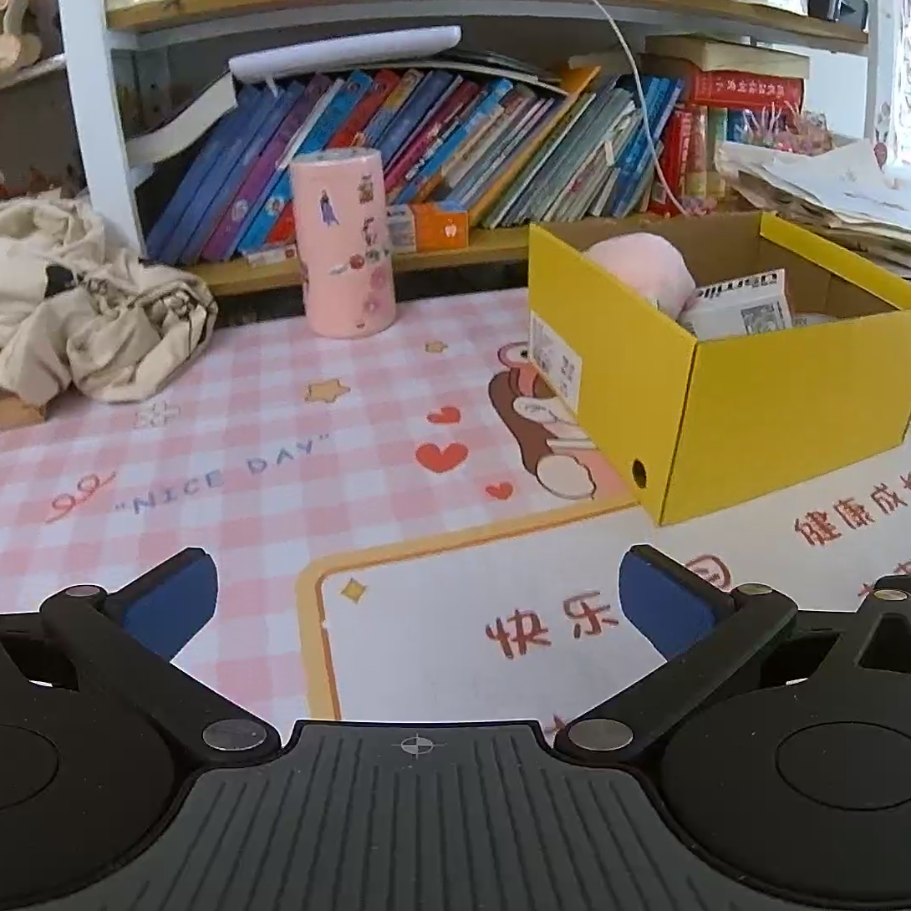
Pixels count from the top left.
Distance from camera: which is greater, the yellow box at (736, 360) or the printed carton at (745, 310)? The printed carton.
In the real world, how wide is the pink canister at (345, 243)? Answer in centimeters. 8.2 centimeters.
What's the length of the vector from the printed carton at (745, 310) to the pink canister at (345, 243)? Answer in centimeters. 32.4 centimeters.
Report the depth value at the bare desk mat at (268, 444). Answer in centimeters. 42.9 centimeters.
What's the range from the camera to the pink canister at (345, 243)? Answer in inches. 20.4 inches.
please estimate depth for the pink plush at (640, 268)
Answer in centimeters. 37.8 centimeters.
